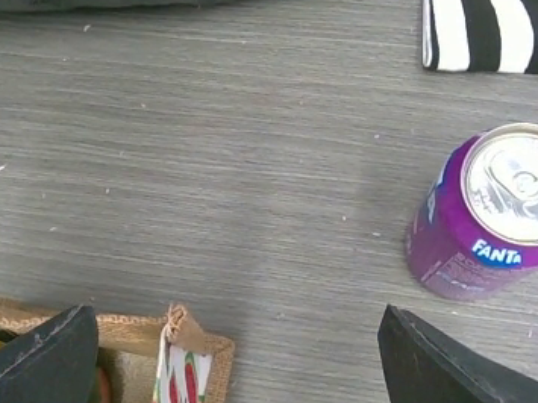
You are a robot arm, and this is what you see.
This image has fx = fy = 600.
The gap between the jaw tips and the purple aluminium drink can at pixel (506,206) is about fifteen centimetres.
